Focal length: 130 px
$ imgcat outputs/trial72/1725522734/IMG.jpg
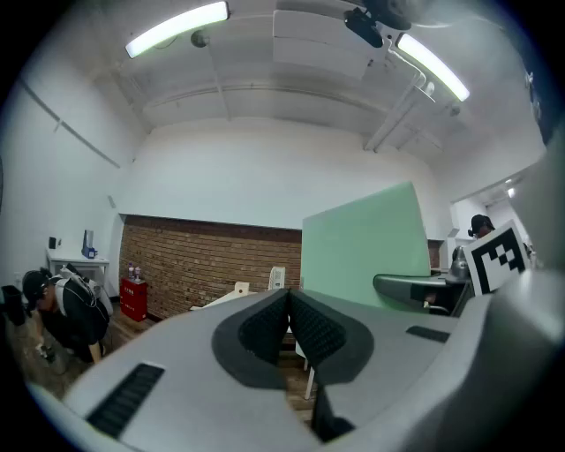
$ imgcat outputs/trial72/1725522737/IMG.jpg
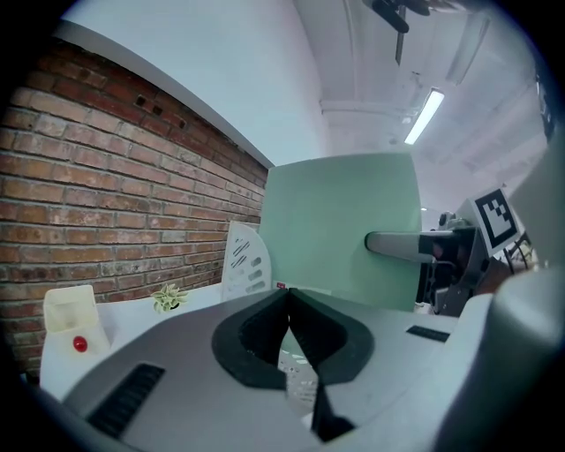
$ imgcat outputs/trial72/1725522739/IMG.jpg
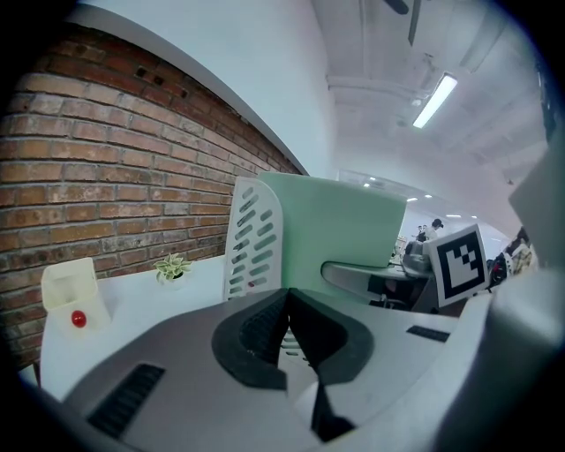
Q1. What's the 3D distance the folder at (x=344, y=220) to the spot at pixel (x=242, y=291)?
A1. 0.21 metres

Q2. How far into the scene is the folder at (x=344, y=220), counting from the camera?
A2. 0.16 metres or so.

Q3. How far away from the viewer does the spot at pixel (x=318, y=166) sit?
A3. It's about 1.88 metres away.

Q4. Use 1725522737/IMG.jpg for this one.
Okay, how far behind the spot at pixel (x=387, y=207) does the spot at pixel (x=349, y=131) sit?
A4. 2.06 metres.

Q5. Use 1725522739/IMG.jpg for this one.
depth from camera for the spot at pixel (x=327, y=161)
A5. About 2.39 metres from the camera.

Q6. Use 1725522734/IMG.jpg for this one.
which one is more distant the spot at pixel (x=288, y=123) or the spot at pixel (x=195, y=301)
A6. The more distant is the spot at pixel (x=288, y=123).

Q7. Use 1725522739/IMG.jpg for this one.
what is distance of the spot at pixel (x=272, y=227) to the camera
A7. 0.19 metres from the camera.

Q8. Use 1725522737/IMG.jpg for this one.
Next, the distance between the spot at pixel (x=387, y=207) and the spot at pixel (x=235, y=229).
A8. Approximately 0.23 metres.

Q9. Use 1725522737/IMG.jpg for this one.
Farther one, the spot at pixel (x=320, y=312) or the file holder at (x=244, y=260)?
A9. The file holder at (x=244, y=260) is deeper.

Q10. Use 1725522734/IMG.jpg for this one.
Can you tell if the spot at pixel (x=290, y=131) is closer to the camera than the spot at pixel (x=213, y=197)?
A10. no

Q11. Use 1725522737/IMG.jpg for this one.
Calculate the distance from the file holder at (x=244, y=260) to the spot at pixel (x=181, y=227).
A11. Best guess: 0.49 metres.

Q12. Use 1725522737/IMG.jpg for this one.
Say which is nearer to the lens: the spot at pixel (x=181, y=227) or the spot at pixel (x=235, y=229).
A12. The spot at pixel (x=235, y=229) is nearer the lens.

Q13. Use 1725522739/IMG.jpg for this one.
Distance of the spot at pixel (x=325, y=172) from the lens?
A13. Its depth is about 2.52 metres.

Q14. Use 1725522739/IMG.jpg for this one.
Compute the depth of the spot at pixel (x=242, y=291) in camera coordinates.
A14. About 0.23 metres.

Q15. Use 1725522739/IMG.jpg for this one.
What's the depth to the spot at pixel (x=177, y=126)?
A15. About 0.35 metres.

